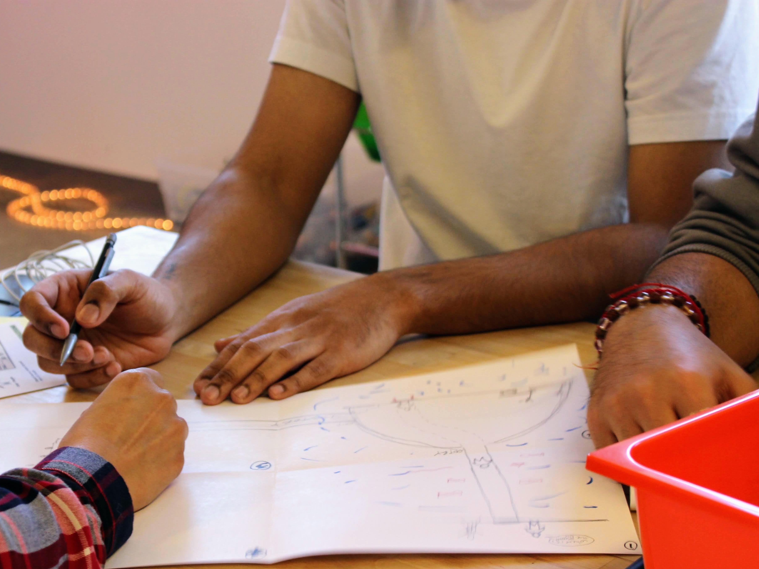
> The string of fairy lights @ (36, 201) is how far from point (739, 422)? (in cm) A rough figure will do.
around 259 cm
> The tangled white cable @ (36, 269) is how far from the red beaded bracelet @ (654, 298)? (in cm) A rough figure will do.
around 53 cm
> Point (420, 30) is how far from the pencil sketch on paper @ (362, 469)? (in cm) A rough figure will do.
around 52 cm
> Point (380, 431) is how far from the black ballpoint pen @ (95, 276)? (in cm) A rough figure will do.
around 27 cm
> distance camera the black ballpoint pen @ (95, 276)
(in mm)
around 976 mm
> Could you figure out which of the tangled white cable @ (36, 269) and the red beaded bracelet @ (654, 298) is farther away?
the tangled white cable
